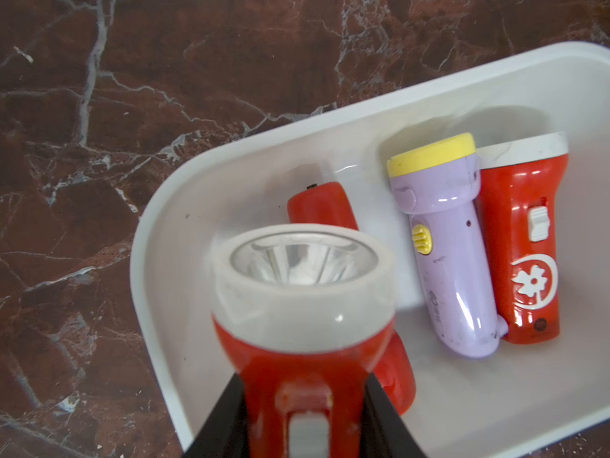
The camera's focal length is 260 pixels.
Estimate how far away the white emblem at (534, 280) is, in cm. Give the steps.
True span ~ 3.1 cm
Endpoints: (534, 254), (534, 309)
Apparent span = 309 - 254 = 55 px
Depth = focal length * true span / apparent span = 260 * 3.1 / 55 = 14.7 cm
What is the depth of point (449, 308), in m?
0.148
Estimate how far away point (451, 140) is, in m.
0.128
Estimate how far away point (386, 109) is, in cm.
10.4
